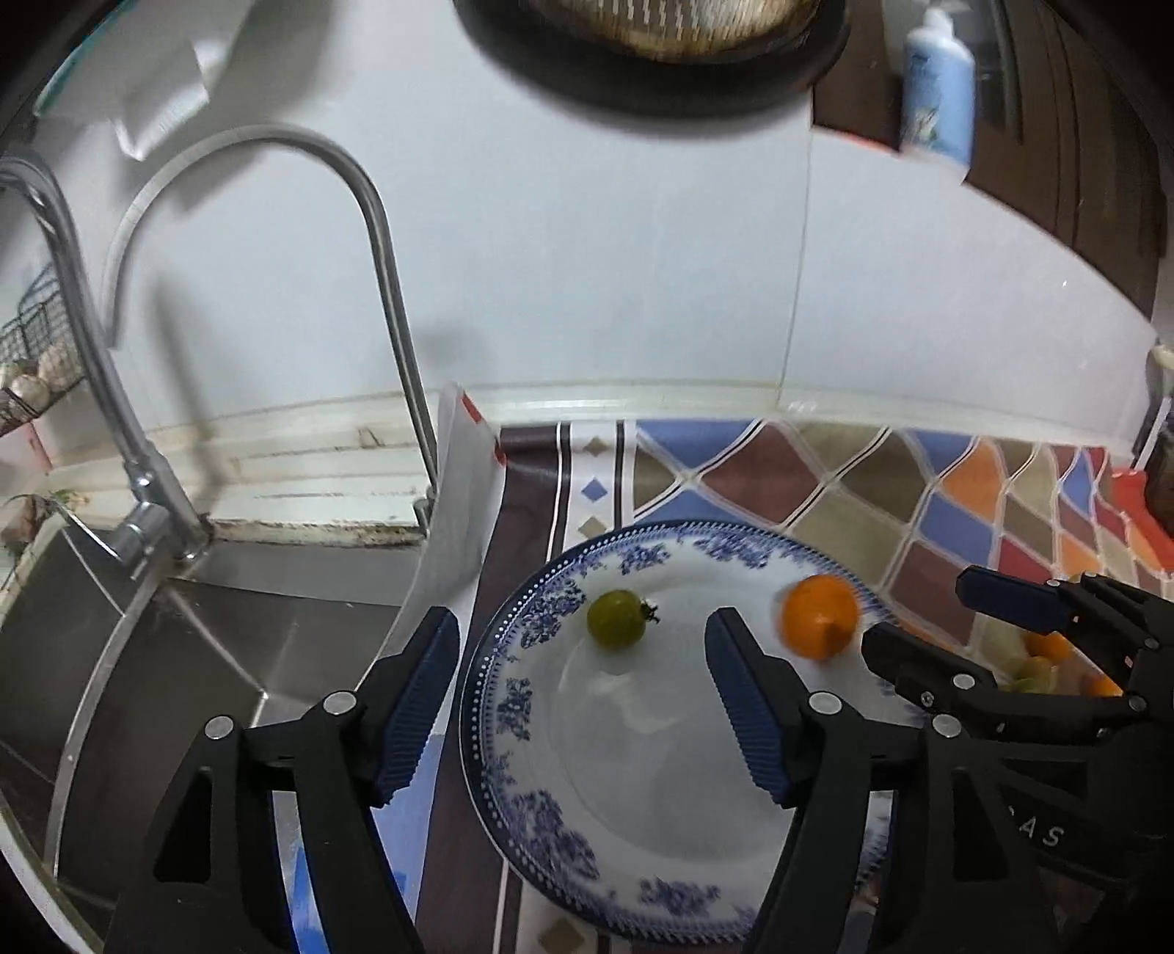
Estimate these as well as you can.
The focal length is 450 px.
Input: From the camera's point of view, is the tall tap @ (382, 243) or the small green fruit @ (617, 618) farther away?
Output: the small green fruit
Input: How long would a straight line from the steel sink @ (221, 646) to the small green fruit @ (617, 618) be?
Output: around 27.4 centimetres
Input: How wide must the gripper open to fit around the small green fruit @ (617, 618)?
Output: around 3.0 centimetres
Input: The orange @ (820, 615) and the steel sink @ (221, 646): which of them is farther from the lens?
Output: the steel sink
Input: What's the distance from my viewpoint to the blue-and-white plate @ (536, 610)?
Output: around 21.8 centimetres
